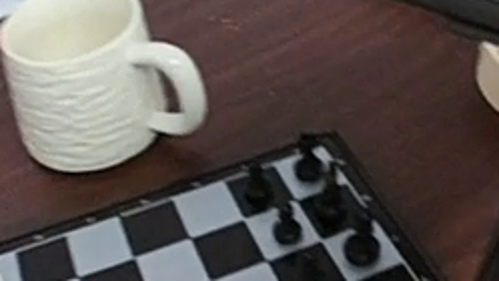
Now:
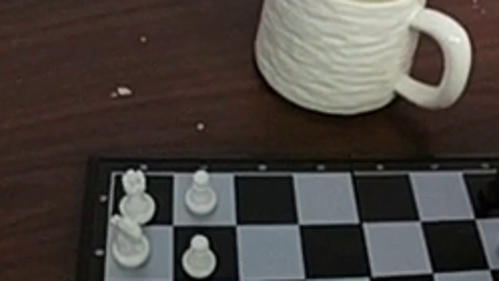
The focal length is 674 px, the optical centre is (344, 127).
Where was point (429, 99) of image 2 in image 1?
[179, 125]
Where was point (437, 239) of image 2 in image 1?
[210, 249]
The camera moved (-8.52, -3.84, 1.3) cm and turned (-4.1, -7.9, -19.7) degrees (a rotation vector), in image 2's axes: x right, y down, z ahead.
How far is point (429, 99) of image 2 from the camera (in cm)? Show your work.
Same point in image 1: (179, 125)
Lens distortion: small
Corrected for the turn = (179, 125) rotated by (4.1, 7.9, 19.7) degrees = (291, 39)
Disparity in x = 291 - 429 = -138 px
Pixels from centre = 291 - 344 = -53 px
Depth = (focal length * move right - pixels from centre * move ahead) / disparity = (674 * (-8.52) - (-53) * 1.3) / (-138) = (-5742.48 - (-68.9)) / (-138) = -5673.58 / (-138) = 41.1 cm
